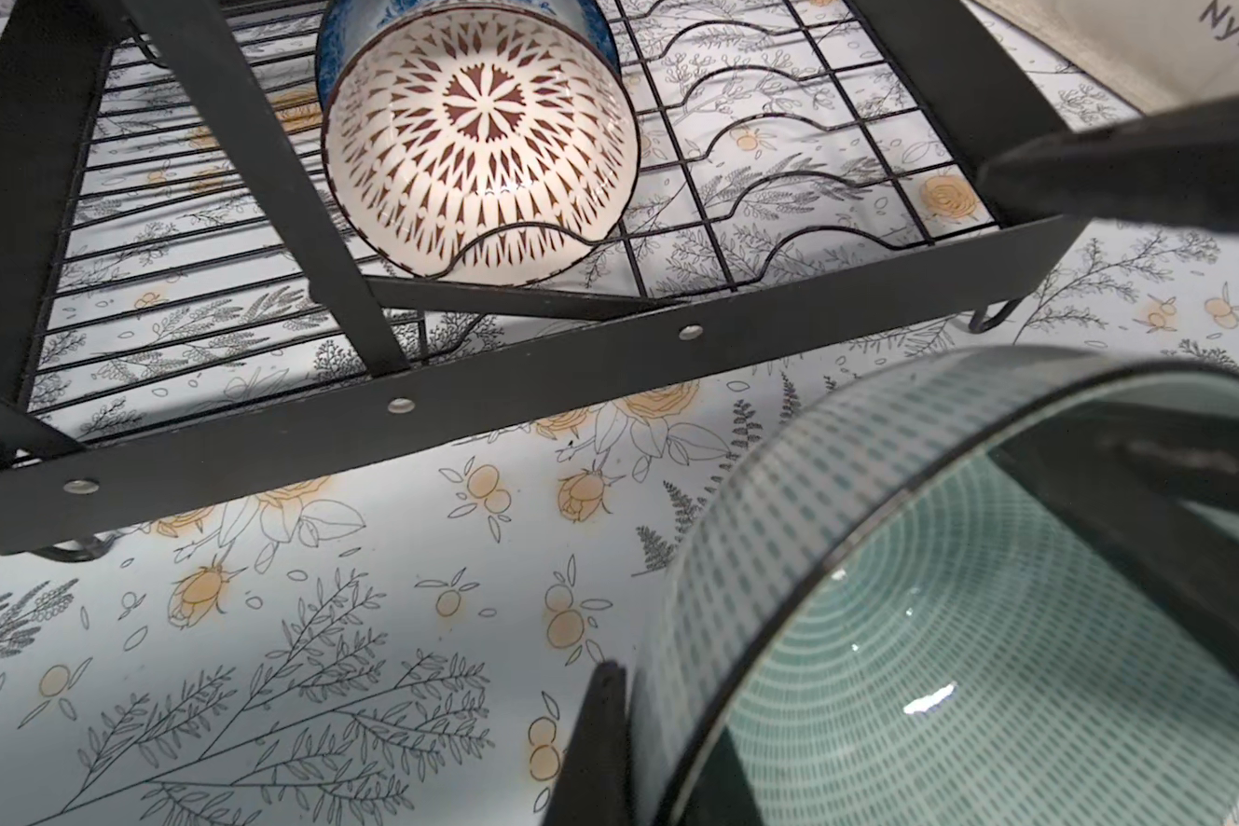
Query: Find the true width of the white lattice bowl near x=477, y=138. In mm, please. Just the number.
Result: 107
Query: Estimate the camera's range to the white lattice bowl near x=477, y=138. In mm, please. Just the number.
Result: 254
